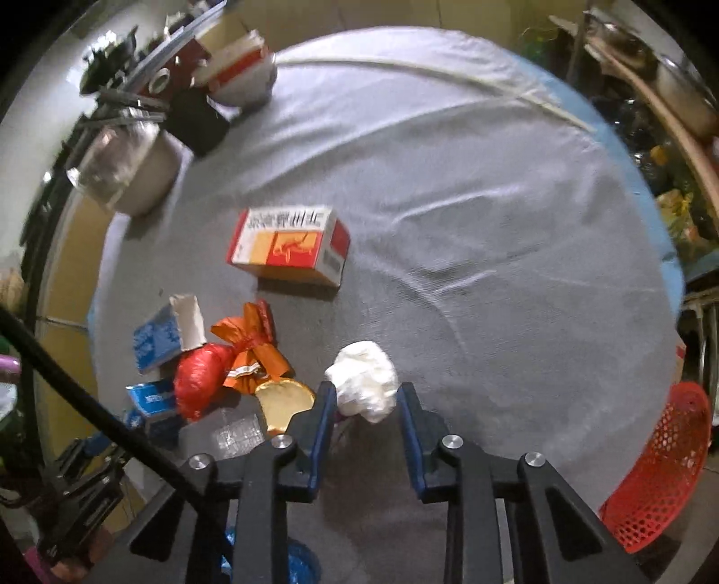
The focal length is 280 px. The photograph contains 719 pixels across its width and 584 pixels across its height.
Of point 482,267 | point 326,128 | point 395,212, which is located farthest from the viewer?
point 326,128

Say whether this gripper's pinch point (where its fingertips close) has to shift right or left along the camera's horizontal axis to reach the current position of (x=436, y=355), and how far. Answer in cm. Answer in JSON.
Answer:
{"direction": "right", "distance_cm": 5.0}

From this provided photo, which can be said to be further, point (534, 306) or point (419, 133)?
point (419, 133)

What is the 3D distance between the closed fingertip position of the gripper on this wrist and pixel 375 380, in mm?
25

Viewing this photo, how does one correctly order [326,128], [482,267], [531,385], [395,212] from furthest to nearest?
[326,128] → [395,212] → [482,267] → [531,385]

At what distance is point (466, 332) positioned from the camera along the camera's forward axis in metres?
0.19

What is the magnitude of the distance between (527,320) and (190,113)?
45.6 centimetres

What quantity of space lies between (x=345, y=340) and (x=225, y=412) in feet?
0.45

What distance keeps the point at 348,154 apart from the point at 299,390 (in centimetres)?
22.2

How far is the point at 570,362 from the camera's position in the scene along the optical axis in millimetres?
161

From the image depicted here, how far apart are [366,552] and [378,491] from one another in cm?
6.9

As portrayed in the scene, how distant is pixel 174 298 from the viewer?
0.22m

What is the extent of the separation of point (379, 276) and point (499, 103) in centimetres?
24.6

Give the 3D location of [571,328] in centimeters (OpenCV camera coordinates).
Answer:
(15.6, 0.9, 16.5)

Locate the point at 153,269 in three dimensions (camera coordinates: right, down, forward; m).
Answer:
(-0.288, -0.065, 0.295)

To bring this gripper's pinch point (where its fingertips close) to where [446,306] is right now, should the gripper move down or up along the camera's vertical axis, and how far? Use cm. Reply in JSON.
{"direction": "up", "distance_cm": 4.4}

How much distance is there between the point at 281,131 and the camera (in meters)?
0.28

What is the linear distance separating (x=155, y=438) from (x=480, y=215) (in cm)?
36.3

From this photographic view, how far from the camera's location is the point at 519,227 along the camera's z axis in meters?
0.19

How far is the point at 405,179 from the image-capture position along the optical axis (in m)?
0.22

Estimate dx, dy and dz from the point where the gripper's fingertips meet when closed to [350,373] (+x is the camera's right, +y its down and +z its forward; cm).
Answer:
(-0.9, -0.4, 2.9)

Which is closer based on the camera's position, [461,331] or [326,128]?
[461,331]

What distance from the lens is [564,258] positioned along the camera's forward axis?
0.17 metres

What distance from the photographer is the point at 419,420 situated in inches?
3.69

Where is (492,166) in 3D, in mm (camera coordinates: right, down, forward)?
(114, -135, 201)

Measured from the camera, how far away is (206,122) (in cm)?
27.0

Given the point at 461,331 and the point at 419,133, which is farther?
the point at 419,133
